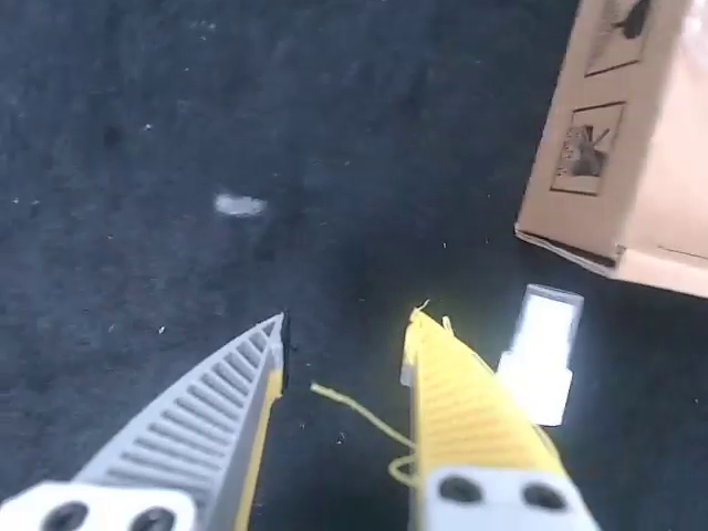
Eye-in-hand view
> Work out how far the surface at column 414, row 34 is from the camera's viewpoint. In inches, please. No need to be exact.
6 inches, roughly.
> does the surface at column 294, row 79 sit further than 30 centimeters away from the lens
no
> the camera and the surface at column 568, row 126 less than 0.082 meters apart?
no
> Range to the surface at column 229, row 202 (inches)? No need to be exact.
It's 6 inches away.
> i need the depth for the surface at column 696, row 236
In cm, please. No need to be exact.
17 centimeters, roughly.
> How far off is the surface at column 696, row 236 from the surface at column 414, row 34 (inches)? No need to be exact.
About 5 inches.
